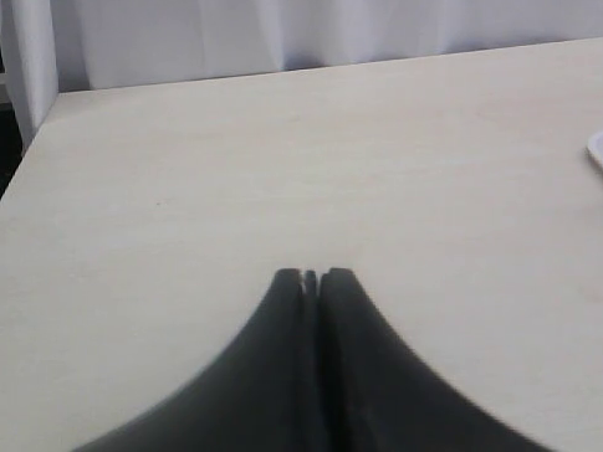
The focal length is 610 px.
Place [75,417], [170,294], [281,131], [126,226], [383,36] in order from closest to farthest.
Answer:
[75,417], [170,294], [126,226], [281,131], [383,36]

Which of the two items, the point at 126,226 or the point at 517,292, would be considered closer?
the point at 517,292

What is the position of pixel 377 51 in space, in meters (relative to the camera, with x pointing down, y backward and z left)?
(-0.196, -0.672, -0.085)

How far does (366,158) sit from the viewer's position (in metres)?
0.511

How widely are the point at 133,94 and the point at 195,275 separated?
0.323m

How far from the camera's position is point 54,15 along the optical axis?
0.634 m

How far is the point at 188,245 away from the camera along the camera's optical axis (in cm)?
44.3

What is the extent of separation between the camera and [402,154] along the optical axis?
1.671ft

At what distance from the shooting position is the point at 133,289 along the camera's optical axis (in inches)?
16.25

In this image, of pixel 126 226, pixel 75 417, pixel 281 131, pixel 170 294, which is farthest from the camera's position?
pixel 281 131

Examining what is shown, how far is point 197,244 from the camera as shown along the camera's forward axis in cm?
44.3

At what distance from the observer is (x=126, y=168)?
21.27 inches

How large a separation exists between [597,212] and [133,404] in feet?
1.049

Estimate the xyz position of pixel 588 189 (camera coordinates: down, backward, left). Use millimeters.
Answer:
(-27, -440, -209)

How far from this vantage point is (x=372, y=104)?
0.590 m

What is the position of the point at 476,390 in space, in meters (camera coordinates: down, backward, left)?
(0.083, -0.314, -0.088)

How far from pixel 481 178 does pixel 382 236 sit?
0.104 m

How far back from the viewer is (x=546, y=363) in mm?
324

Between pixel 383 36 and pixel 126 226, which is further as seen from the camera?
pixel 383 36

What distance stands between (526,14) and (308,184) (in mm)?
358

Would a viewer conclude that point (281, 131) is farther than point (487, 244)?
Yes

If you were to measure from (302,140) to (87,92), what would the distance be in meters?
0.282

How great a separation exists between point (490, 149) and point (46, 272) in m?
0.351
